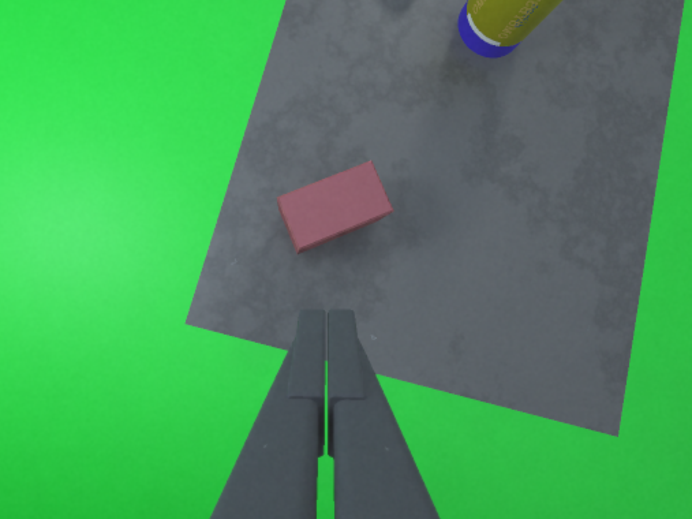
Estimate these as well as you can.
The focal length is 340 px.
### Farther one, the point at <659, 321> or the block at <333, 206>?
the point at <659, 321>

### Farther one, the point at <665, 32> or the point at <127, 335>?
the point at <665, 32>

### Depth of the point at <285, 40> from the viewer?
26.7cm

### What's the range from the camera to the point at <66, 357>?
23.3cm

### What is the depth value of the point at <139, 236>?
24.4cm

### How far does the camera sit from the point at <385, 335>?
27.1cm

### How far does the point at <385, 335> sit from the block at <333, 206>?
11.1cm

